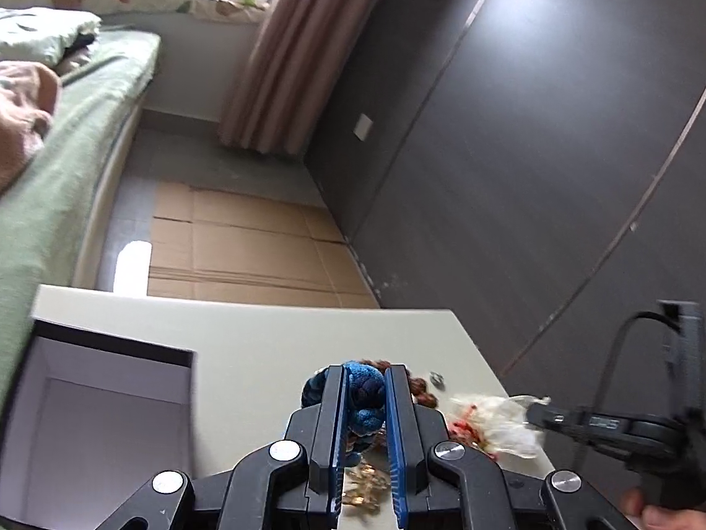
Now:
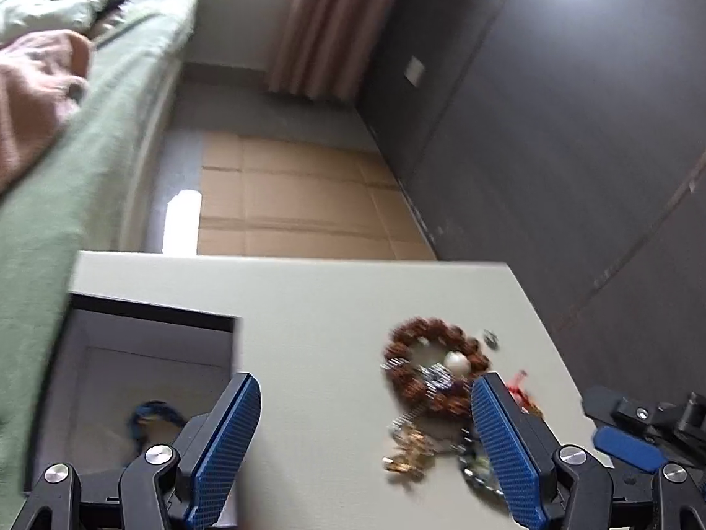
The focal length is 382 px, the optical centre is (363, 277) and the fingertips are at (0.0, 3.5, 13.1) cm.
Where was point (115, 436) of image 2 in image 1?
[74, 465]
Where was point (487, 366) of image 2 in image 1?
[435, 404]
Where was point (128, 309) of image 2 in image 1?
[90, 340]
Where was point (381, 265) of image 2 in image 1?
[328, 310]
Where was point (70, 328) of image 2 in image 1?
[32, 355]
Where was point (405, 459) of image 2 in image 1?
[359, 492]
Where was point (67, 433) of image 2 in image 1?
[28, 461]
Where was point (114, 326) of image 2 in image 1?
[75, 356]
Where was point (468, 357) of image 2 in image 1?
[415, 395]
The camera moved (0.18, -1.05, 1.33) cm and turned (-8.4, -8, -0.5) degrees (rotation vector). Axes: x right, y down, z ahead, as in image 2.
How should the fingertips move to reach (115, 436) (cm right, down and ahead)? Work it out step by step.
Match in image 1: (74, 465)
Lens distortion: too large to triangulate
Estimated depth: about 17.3 cm
Right of the camera: about -14.4 cm
Down from the camera: about 9.2 cm
From the fingertips = (right, down, depth) - fingertips = (-14.4, 9.2, 17.3) - (0.0, 3.5, 13.1) = (-14.4, 5.7, 4.2) cm
Is that point where the fingertips would close? no
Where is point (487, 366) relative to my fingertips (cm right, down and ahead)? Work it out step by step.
Match in image 1: (435, 404)
Lens distortion: too large to triangulate
Estimated depth: about 29.2 cm
Right of the camera: about 10.0 cm
Down from the camera: about 7.2 cm
From the fingertips = (right, down, depth) - fingertips = (10.0, 7.2, 29.2) - (0.0, 3.5, 13.1) = (10.0, 3.7, 16.1) cm
Is that point where the fingertips would close? no
